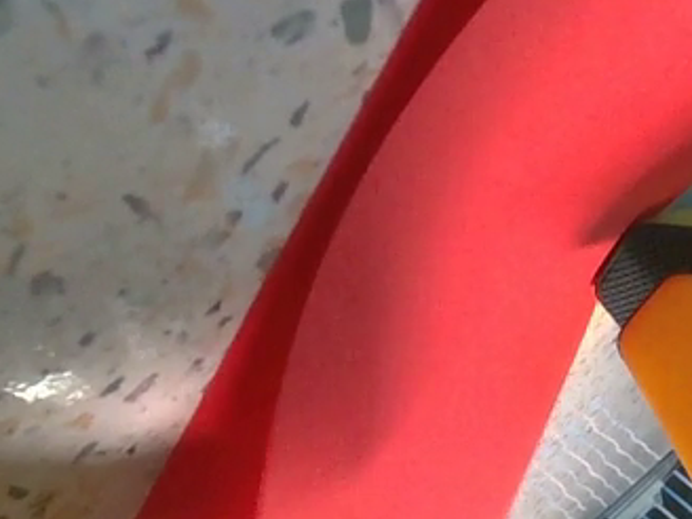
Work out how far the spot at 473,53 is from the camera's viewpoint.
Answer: Roughly 7.1 cm.
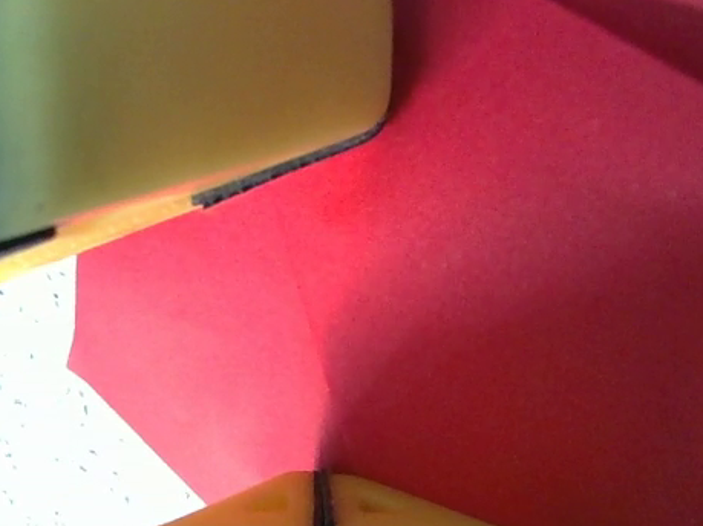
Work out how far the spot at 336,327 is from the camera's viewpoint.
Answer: Roughly 8.3 cm.
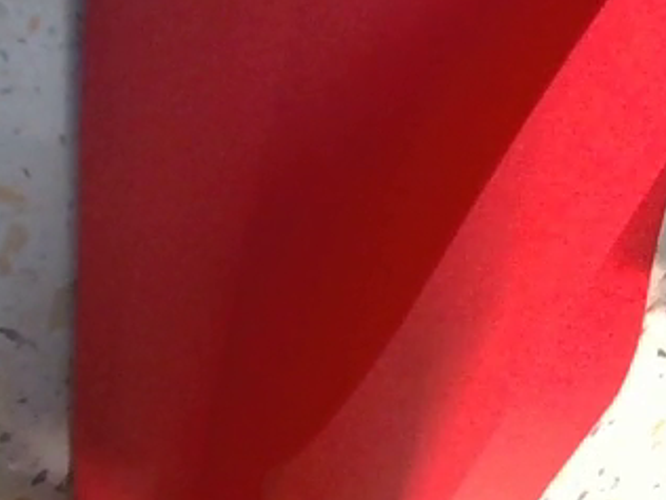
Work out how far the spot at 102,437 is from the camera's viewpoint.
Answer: Roughly 8.4 cm.
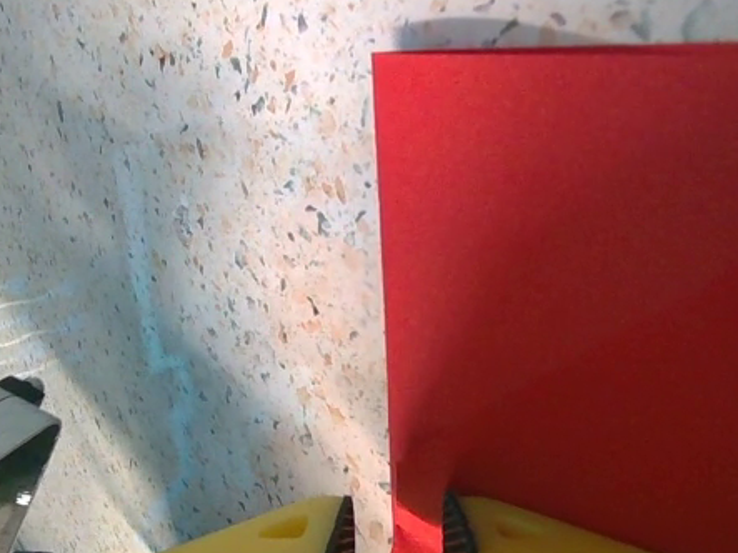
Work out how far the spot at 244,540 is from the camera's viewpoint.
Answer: Roughly 7.4 cm.
